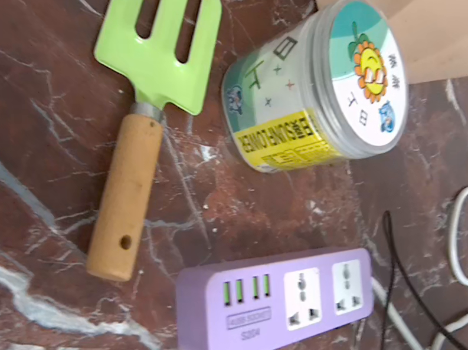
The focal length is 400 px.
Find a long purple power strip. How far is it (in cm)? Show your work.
Location: (275, 306)
Endpoints: (267, 258), (279, 347)
Size in pixels = √((279 - 267)² + (347 - 258)²) = 90 px
Real size ≈ 5.2 cm
Depth = focal length · real size / size in pixels = 400 · 5.2 / 90 = 23.1 cm
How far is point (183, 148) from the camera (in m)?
0.246
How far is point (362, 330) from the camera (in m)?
0.348
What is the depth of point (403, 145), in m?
0.417
